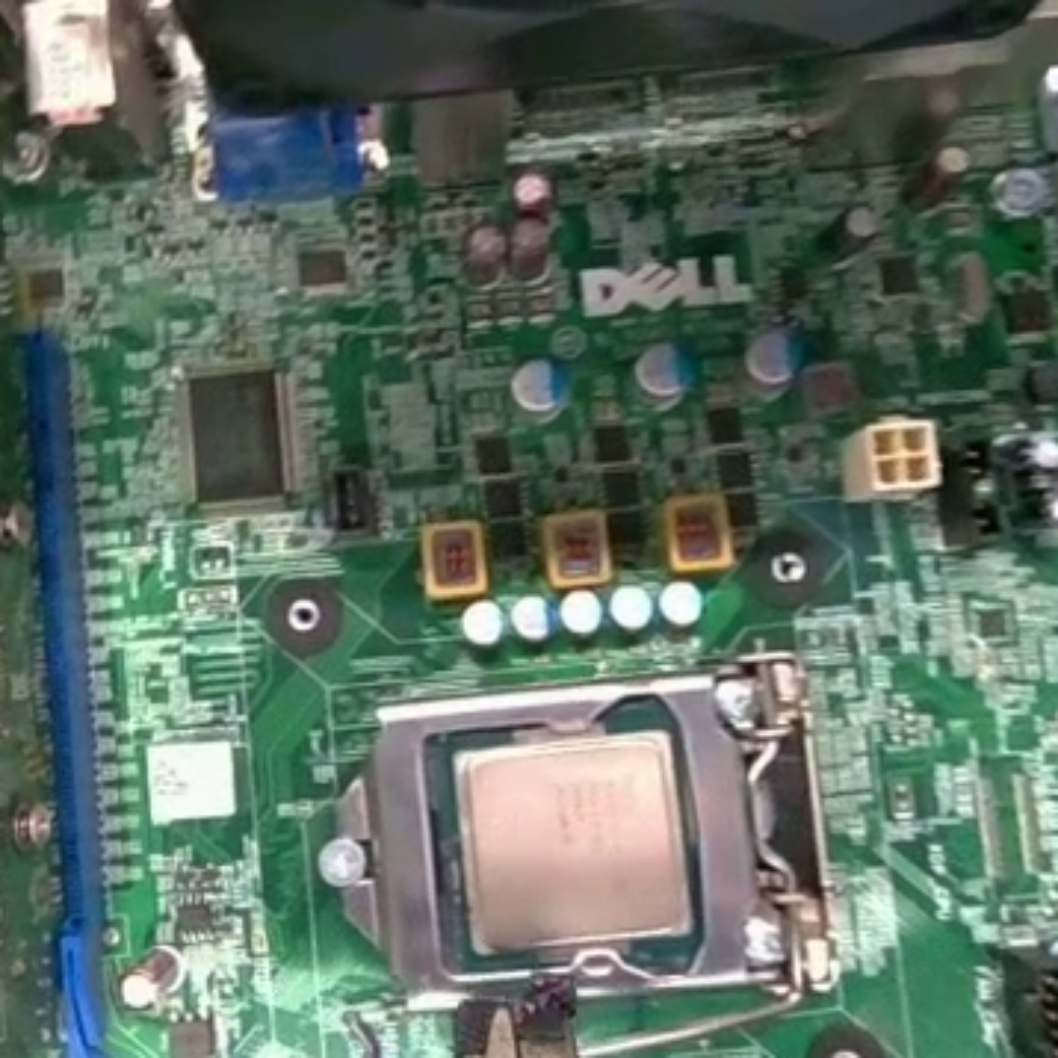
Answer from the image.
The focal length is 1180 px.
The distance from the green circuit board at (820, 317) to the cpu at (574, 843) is 9 centimeters.
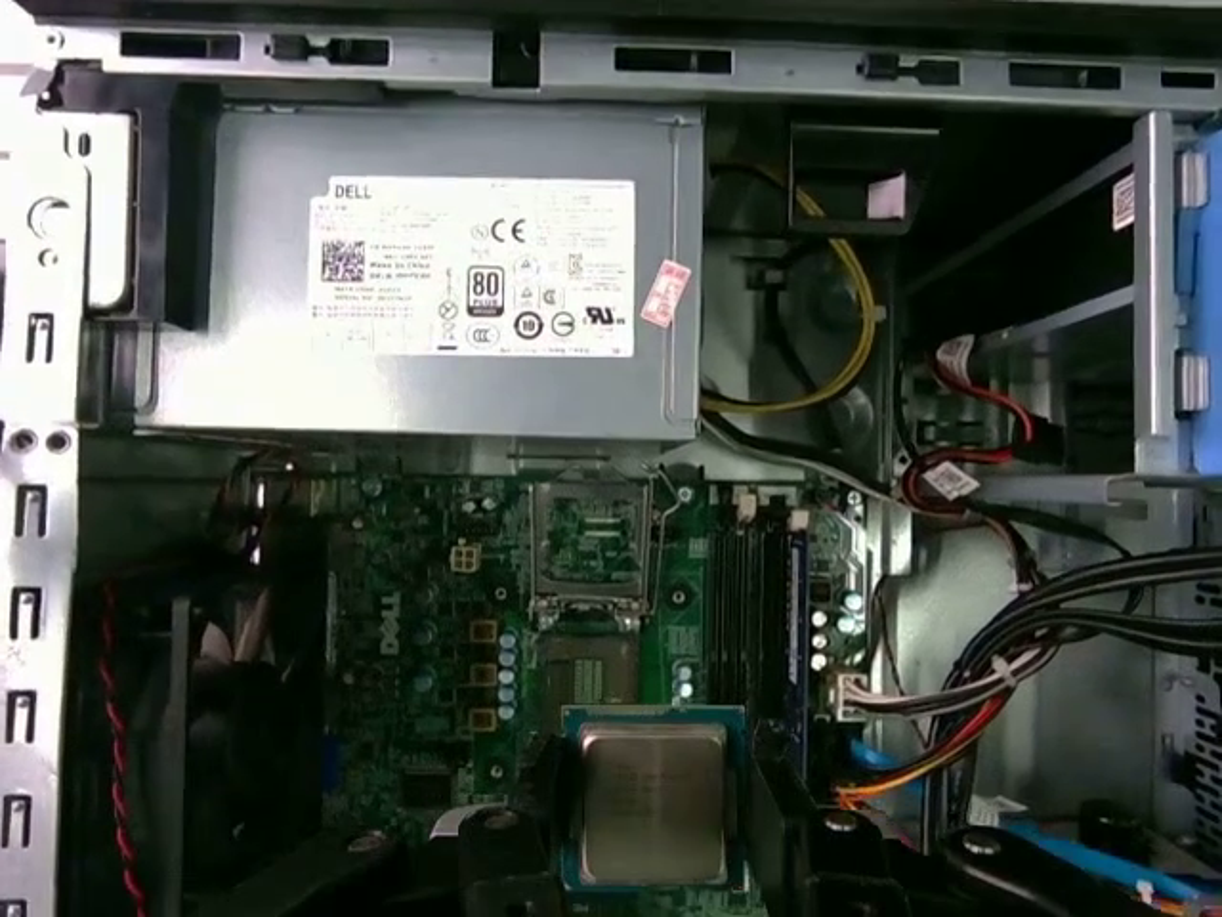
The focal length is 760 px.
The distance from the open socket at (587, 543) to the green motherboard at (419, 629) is 8 centimeters.
